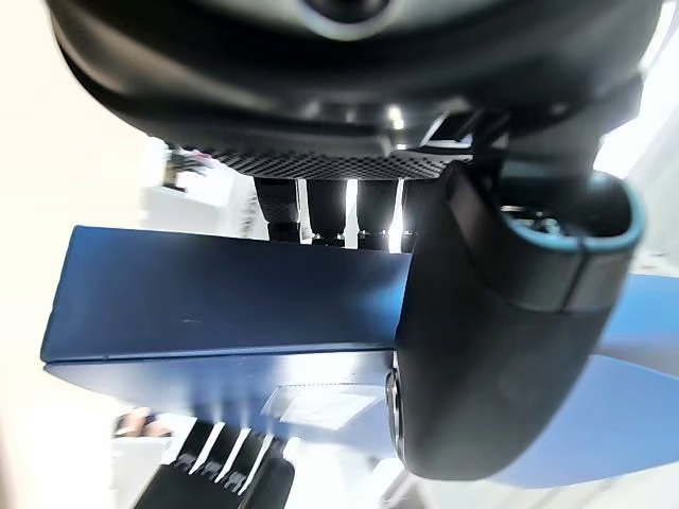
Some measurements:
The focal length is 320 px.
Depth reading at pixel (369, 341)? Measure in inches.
~3.6 inches
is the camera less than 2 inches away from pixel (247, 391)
no
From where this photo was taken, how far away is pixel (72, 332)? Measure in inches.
~3.4 inches
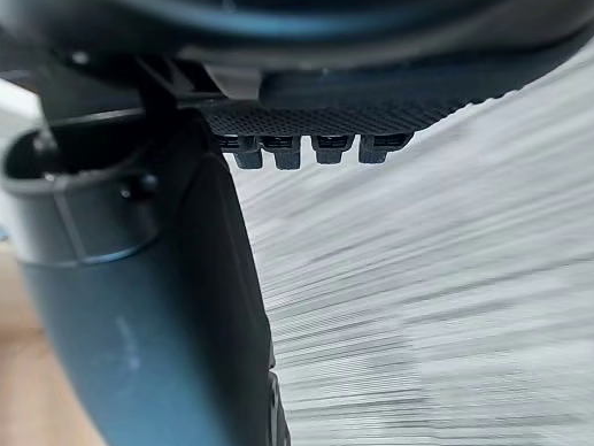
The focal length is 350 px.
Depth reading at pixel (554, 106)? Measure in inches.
~22.1 inches
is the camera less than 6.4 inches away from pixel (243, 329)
yes
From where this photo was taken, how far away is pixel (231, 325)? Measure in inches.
~2.4 inches
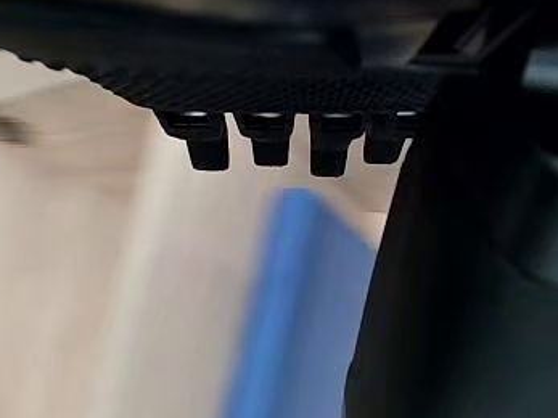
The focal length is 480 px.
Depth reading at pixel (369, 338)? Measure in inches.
~2.6 inches
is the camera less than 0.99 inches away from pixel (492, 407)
no
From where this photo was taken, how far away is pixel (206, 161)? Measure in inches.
~6.1 inches
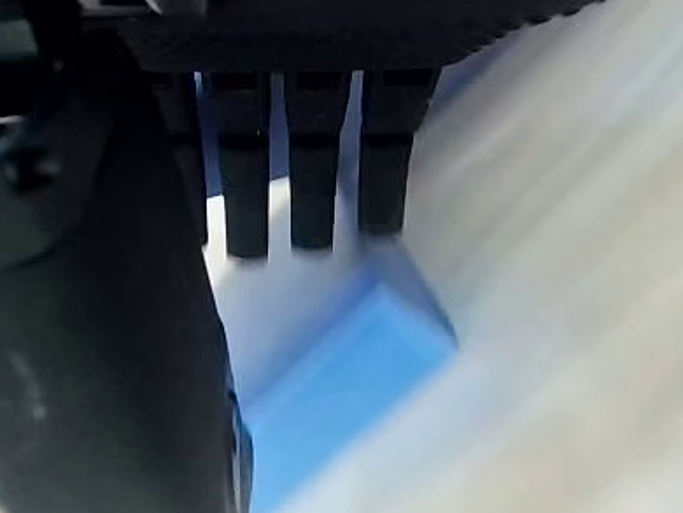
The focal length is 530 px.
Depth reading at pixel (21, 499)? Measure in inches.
~2.3 inches
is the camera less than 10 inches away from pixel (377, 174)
yes
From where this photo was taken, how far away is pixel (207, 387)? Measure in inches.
~2.8 inches
